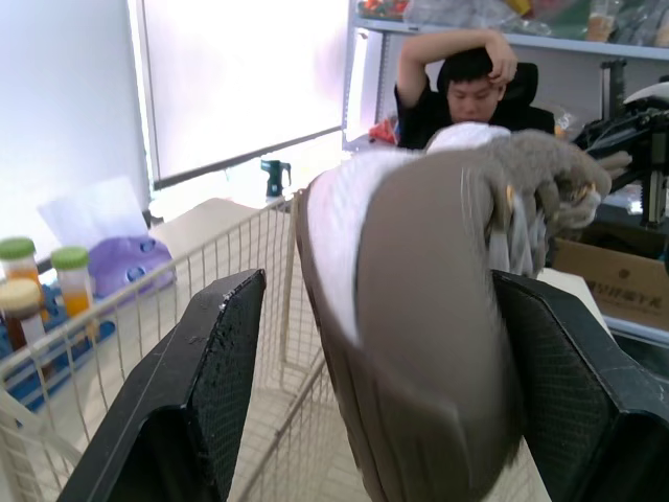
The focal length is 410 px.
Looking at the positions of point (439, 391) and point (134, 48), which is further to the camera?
point (134, 48)

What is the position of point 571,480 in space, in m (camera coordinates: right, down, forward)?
(0.038, 0.037, 0.065)

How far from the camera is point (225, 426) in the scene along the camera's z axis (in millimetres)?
71

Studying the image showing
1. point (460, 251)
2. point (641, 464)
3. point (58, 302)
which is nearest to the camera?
point (641, 464)

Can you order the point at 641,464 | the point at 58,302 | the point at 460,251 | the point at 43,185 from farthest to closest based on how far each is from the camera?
the point at 43,185, the point at 58,302, the point at 460,251, the point at 641,464

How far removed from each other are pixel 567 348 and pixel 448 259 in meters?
0.026

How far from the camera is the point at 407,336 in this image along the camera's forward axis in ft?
0.251

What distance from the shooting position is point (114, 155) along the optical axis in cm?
88.1

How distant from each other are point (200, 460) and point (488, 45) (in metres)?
1.129

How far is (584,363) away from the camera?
0.205ft

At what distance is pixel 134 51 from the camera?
0.875 m

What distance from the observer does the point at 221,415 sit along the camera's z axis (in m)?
0.069

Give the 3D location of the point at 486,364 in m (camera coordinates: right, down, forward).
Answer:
(0.027, 0.021, 0.075)

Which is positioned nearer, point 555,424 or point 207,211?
point 555,424

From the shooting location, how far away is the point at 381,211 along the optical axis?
3.69 inches

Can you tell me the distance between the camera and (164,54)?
931 mm

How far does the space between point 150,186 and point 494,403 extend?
3.356 ft

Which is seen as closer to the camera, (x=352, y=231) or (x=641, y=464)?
(x=641, y=464)

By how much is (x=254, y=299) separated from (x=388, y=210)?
0.036 m

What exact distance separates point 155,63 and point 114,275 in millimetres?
628

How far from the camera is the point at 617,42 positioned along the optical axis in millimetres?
1253

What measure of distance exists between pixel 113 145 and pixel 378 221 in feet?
3.106

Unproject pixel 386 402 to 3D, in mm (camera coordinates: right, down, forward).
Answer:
(9, 27, 73)
